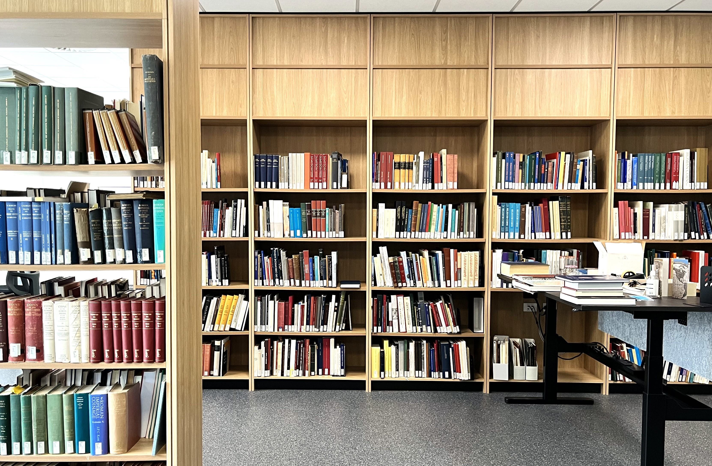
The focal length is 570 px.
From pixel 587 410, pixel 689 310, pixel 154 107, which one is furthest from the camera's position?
pixel 587 410

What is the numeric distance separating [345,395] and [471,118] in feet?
7.62

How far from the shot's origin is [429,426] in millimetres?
3711

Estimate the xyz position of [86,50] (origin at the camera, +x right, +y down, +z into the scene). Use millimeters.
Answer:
(-2624, -1778, 5497)

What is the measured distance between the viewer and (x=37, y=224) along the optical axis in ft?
6.72

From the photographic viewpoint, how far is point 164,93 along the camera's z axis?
2.01 metres

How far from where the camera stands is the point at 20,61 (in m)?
6.13

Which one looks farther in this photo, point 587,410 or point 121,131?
point 587,410

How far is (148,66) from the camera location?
75.9 inches

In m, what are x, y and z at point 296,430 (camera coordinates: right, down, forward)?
(-0.38, 1.27, 3.60)

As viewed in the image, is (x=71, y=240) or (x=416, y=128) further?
(x=416, y=128)

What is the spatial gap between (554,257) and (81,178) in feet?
11.0

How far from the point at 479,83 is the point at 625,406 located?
263 cm

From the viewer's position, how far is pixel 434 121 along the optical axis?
448cm

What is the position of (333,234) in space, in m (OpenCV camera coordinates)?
(-0.18, 0.02, 4.44)

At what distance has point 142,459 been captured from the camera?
2.06 m

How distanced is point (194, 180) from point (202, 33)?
99.3 inches

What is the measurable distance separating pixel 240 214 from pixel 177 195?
233 centimetres

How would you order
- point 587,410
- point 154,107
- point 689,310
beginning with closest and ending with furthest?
1. point 154,107
2. point 689,310
3. point 587,410

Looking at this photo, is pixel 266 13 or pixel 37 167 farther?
pixel 266 13

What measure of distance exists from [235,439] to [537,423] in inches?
77.9

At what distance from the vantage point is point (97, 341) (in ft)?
6.73

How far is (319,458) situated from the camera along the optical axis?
3.18 m
